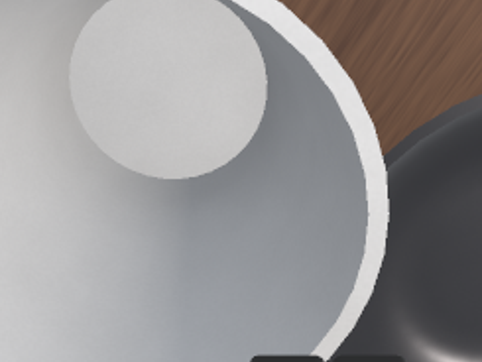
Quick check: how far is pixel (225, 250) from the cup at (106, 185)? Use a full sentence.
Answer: As the crow flies, pixel (225, 250) to the cup at (106, 185) is 3.9cm.
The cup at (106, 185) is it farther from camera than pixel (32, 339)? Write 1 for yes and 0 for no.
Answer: 1
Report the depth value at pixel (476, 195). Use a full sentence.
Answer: The z-distance from the camera to pixel (476, 195) is 18.7cm.
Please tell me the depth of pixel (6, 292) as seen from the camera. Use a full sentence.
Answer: The distance between the lens and pixel (6, 292) is 12.7cm.
